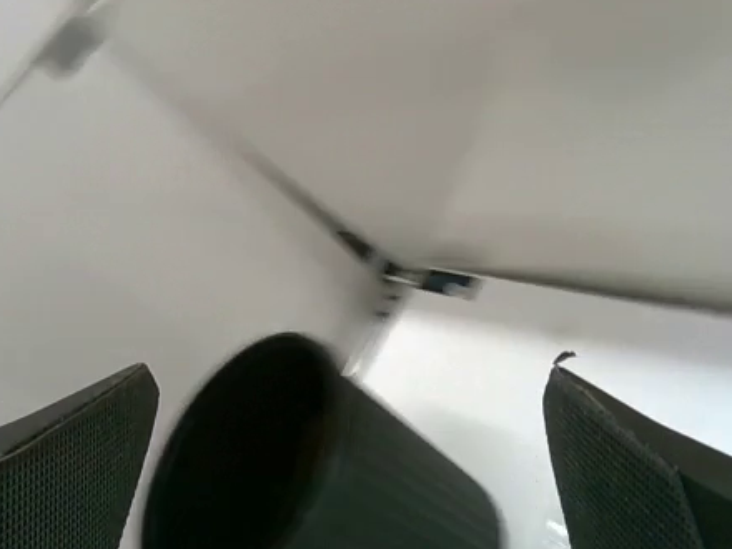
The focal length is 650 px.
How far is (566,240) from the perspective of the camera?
0.644m

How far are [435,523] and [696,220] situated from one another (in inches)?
12.98

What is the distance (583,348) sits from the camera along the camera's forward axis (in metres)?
0.680

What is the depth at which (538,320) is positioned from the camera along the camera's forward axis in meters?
0.743

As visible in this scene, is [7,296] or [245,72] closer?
[245,72]

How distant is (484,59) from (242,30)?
240 mm

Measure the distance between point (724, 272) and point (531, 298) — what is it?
0.240 meters

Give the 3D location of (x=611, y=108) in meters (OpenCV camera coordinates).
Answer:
(0.169, -0.113, 0.448)

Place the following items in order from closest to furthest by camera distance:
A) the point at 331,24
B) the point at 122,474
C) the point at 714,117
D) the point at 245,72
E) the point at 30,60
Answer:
the point at 122,474 < the point at 714,117 < the point at 331,24 < the point at 245,72 < the point at 30,60

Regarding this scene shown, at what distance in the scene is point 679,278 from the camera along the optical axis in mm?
603

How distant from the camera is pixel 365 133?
64.7cm

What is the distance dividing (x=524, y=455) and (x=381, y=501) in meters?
0.217

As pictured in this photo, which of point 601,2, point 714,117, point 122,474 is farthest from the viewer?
point 714,117

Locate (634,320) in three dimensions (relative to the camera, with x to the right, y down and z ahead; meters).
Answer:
(0.275, 0.047, 0.657)

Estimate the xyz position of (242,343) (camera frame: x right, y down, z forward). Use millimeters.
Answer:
(-171, 96, 901)

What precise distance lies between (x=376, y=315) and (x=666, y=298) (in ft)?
1.469

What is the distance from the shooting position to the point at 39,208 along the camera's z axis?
2.381 feet

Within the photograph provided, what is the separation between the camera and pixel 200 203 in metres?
0.844

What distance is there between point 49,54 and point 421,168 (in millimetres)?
427

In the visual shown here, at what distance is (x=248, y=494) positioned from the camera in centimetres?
65.2

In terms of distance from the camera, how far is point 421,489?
545 millimetres

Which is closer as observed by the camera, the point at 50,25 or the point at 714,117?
the point at 714,117
